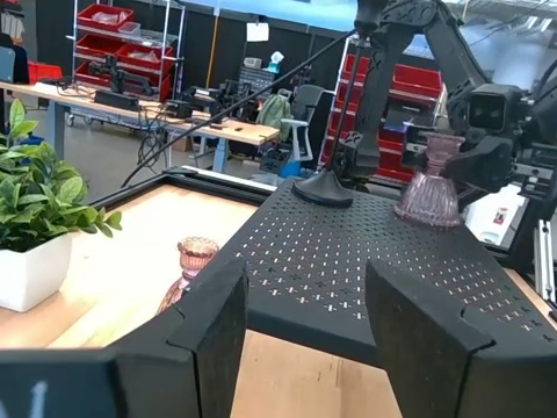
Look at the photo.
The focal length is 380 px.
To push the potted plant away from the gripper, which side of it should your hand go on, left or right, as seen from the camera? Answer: right
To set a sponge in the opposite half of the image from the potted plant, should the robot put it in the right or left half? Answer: right
